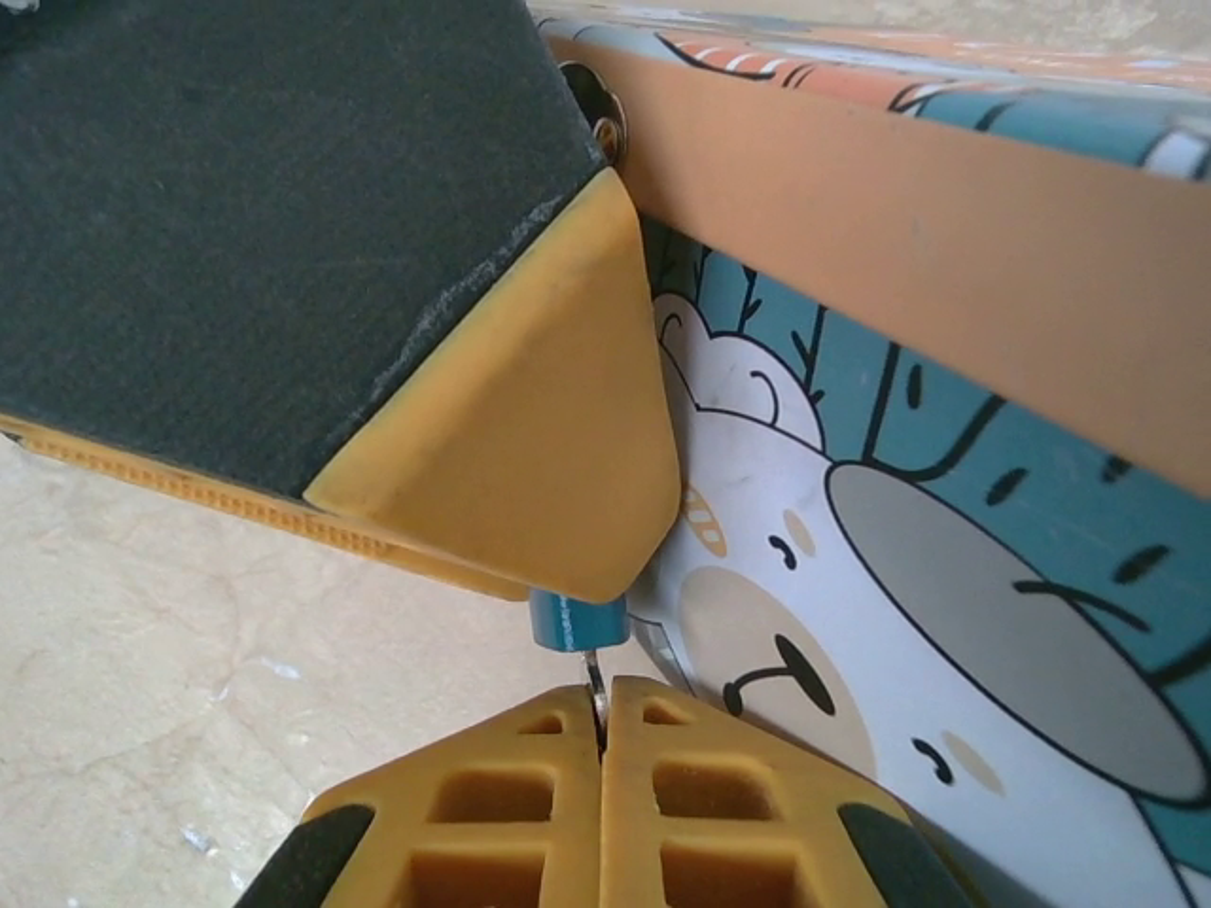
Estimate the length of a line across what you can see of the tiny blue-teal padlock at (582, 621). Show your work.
True span ≈ 1.1 cm
Edges: (532, 621), (629, 621)
Apparent span = 629 - 532 = 97 px
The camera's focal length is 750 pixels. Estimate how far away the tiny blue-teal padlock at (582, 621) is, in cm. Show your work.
Distance from the camera = focal length × true span / apparent span = 750 × 1.1 / 97 = 8.5 cm
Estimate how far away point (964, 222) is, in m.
0.05
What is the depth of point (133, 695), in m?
0.22
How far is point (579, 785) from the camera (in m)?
0.07
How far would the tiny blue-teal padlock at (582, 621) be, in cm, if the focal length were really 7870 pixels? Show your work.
Distance from the camera = focal length × true span / apparent span = 7870 × 1.1 / 97 = 89.2 cm
